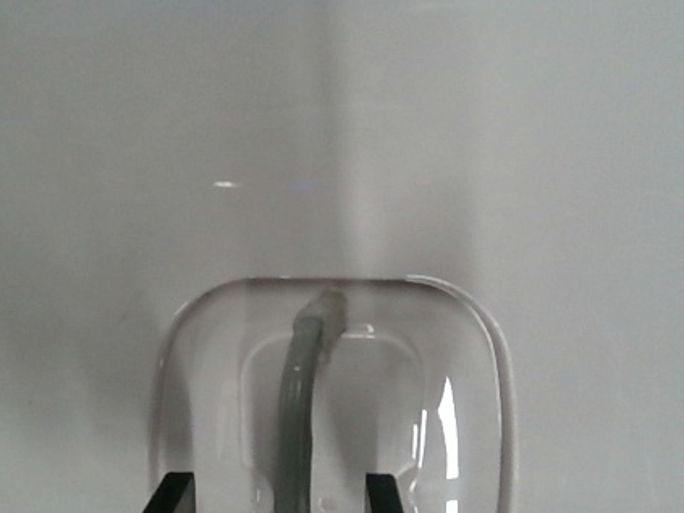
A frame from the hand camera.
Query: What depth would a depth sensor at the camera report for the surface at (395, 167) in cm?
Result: 15.5
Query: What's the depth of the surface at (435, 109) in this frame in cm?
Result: 15.3
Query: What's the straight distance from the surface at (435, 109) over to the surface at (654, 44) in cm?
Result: 5.2
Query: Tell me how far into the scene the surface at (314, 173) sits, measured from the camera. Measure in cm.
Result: 15.5
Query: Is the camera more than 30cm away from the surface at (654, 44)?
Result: No
